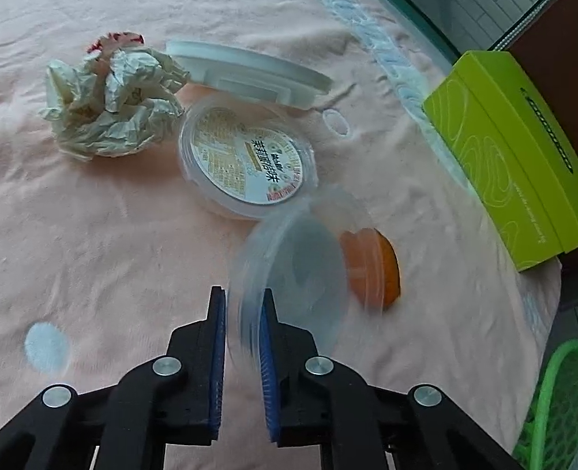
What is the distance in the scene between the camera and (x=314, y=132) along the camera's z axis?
0.23 m

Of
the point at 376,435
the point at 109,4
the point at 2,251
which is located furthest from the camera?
the point at 109,4

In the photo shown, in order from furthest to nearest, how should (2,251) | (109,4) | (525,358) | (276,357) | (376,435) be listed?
(525,358) → (109,4) → (2,251) → (276,357) → (376,435)

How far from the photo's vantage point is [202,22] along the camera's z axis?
9.15 inches

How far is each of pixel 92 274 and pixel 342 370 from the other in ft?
0.36

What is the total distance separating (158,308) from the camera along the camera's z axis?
0.14 m

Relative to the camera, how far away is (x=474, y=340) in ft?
0.77

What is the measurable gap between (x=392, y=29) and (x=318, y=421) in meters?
0.49

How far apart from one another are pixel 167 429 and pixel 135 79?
130 millimetres

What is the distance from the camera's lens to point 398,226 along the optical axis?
0.782ft

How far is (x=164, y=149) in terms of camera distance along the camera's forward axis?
17.3cm

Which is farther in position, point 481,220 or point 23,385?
point 481,220

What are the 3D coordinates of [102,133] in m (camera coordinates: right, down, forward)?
(-0.082, -0.045, 0.137)

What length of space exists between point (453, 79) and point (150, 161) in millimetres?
291

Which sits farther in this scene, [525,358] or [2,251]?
[525,358]

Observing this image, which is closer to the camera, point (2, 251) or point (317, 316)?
point (2, 251)

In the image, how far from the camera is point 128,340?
13.1cm

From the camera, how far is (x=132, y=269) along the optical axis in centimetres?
14.3

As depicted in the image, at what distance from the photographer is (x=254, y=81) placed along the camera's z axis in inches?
5.92

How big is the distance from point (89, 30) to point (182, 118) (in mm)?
123

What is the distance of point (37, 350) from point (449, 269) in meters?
0.26

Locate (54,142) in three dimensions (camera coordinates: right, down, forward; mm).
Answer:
(-114, -45, 142)

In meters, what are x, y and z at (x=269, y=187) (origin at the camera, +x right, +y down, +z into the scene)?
(-0.008, -0.021, 0.156)
